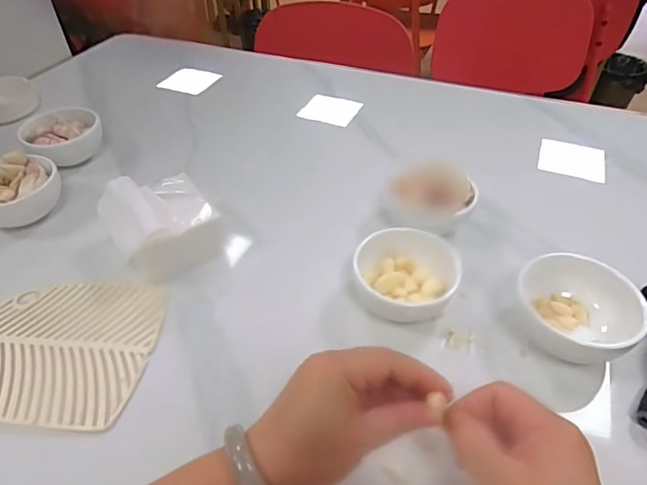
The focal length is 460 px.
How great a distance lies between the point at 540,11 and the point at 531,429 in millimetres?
1160

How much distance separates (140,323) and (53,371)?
0.077 metres

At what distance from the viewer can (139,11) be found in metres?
1.394

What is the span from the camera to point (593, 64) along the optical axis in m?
1.189

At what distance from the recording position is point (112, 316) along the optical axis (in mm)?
429

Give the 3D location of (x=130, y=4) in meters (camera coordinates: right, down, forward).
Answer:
(-0.560, -0.689, 1.331)

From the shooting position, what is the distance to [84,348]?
1.317ft

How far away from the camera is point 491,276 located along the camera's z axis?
0.449 metres

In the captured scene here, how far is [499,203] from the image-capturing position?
0.605m

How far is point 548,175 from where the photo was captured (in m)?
0.601

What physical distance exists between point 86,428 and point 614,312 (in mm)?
431

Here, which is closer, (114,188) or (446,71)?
(114,188)

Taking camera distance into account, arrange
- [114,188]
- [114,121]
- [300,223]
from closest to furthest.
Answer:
[114,188] < [300,223] < [114,121]

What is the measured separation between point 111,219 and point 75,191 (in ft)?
0.544

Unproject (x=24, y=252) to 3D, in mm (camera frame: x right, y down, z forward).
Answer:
(-322, 11, 496)

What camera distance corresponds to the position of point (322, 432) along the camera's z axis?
0.792 ft

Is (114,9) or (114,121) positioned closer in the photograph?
(114,121)

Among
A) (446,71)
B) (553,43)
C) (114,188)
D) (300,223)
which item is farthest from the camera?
(446,71)

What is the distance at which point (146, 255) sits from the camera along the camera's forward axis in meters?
0.431

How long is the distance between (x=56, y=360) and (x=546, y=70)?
1.236 meters

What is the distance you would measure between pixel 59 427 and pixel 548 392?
37.8cm

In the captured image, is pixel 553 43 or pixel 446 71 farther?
pixel 446 71

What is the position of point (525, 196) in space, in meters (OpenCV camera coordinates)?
(0.266, -0.060, 0.605)
